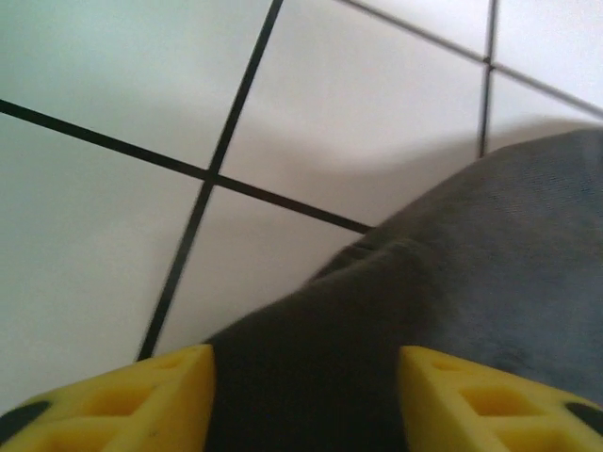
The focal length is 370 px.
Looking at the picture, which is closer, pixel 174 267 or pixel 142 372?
pixel 142 372

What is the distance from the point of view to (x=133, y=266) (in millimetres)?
108

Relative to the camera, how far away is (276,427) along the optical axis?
0.091 metres

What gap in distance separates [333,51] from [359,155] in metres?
0.047

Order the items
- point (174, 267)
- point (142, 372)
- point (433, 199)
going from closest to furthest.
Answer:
point (142, 372), point (174, 267), point (433, 199)

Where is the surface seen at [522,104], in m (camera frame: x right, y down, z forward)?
(0.102, -0.057, 0.169)

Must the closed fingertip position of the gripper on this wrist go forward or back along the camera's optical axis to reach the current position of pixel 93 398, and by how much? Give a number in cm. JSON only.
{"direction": "back", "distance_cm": 2.6}

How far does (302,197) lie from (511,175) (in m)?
0.075

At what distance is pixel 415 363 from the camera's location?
8.1cm

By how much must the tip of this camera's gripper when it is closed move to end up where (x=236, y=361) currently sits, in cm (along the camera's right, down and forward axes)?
(-1.8, 0.0, 0.1)

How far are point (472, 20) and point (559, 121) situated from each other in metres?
0.063

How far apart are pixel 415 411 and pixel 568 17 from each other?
226 millimetres

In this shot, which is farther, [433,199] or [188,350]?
[433,199]

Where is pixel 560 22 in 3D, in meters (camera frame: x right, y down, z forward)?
(0.137, -0.109, 0.195)

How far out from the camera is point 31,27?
0.121 metres

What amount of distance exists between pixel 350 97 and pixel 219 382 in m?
0.112

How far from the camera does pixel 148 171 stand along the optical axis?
0.117m

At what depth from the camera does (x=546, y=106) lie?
0.568ft

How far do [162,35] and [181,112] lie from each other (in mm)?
32

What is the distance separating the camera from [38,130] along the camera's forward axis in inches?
4.41

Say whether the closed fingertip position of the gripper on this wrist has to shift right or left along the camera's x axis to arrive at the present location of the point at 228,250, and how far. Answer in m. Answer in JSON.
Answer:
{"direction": "left", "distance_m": 0.024}

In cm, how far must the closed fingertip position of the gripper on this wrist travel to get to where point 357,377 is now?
1.5

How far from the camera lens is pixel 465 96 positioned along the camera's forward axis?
162 millimetres

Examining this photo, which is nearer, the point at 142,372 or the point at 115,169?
the point at 142,372

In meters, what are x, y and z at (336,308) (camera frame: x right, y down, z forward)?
(0.010, 0.022, 0.101)

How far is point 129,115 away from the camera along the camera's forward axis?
0.396ft

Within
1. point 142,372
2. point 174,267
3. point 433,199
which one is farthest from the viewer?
point 433,199
